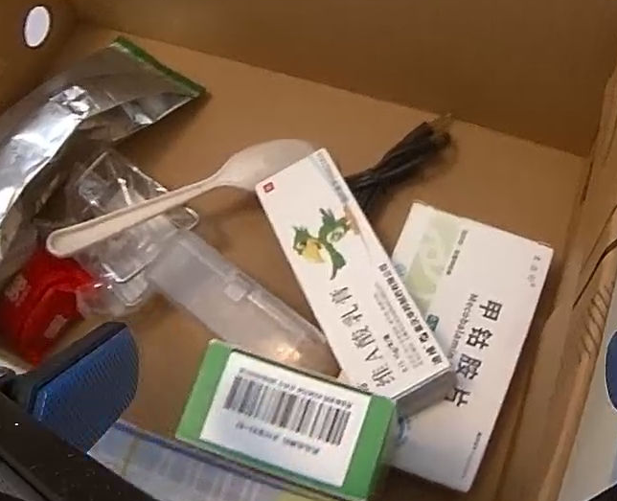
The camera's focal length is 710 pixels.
Prompt: Could you tell me how far apart the point at <457, 241> and the point at <69, 308> really are (cm)?
Response: 19.3

Prompt: Give the depth of the point at <69, 308> relative to the camera. (in cm)
Response: 34.7

Prompt: Estimate the camera's range to the point at <324, 427>. (in cm)
Response: 19.2

Prompt: hey which is further back, the point at <578, 67> or the point at <477, 119>
Response: point at <477, 119>

Prompt: Check: the point at <126, 122> nearer than 80 cm to camera?
Response: yes

Prompt: camera distance: the point at <457, 241> less than the point at <600, 42>?
Response: no

Prompt: how far is it the point at <578, 67> to the point at <126, 122>
(in cm)
Response: 23.3

